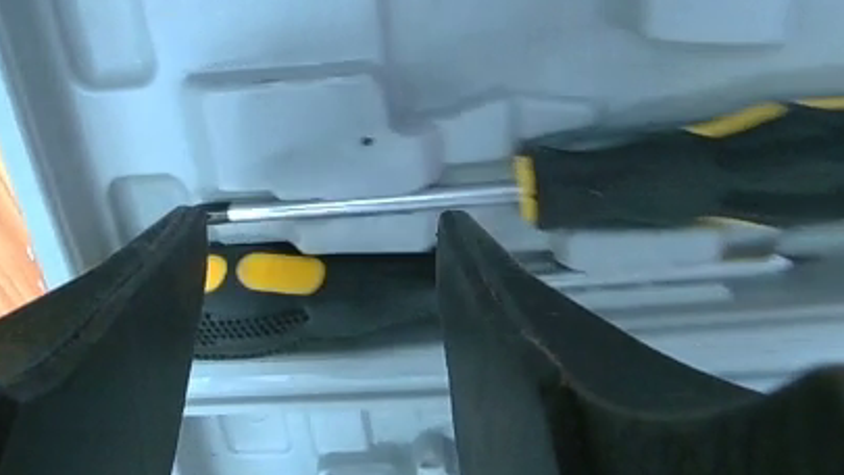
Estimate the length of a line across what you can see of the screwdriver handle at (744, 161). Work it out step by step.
Actual size: about 2.2 cm
Endpoints: (741, 111), (749, 221)
Size in the image = sqrt((749 - 741)^2 + (221 - 111)^2) = 110 px
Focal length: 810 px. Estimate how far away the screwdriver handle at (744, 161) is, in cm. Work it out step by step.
Distance = focal length * actual size / size in the image = 810 * 2.2 / 110 = 16.2 cm
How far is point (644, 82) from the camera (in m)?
0.171
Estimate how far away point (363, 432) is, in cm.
21.6
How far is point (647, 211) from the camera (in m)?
0.163
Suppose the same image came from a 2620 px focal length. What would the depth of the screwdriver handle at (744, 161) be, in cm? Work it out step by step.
Distance = focal length * actual size / size in the image = 2620 * 2.2 / 110 = 52.4 cm
